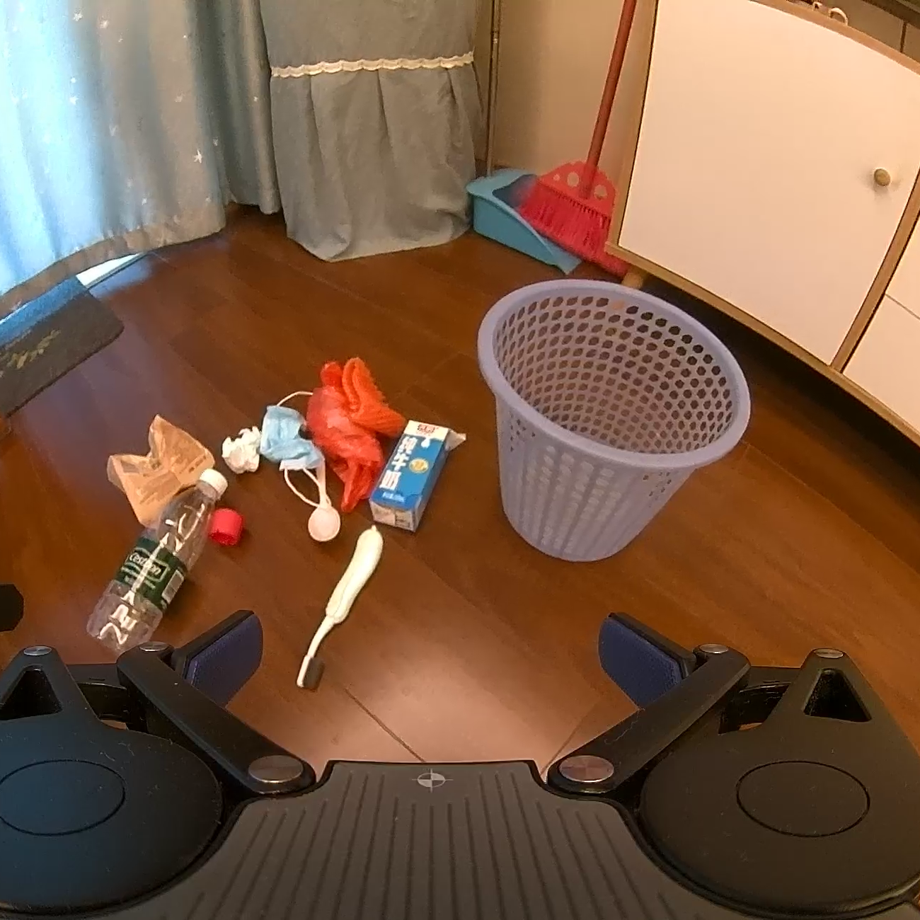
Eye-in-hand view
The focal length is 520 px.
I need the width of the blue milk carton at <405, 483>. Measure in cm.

About 5.5 cm.

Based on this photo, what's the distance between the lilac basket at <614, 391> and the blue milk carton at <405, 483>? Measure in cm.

About 23.9 cm.

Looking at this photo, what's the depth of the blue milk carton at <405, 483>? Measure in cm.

About 52.9 cm.

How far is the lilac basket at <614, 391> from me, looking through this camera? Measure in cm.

About 51.6 cm.

